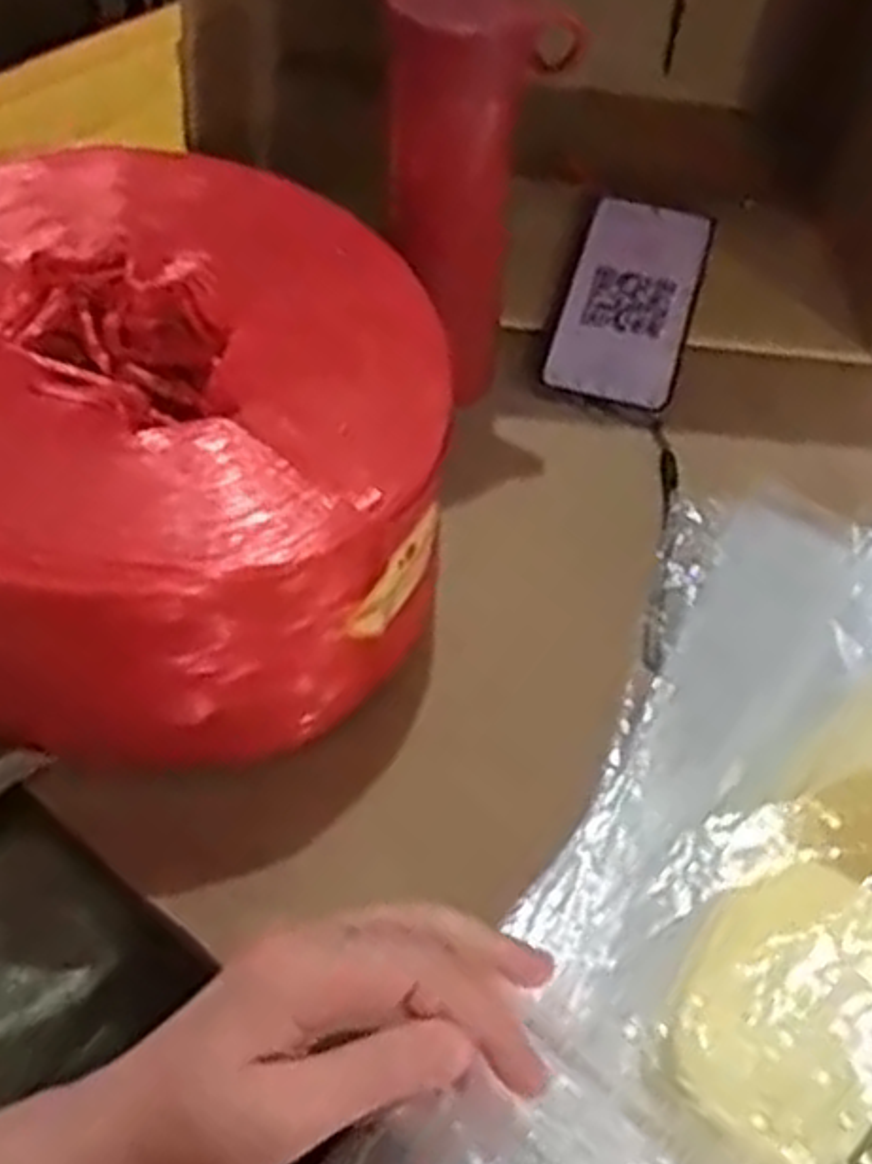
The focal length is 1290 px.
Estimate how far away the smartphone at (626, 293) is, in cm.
77.3
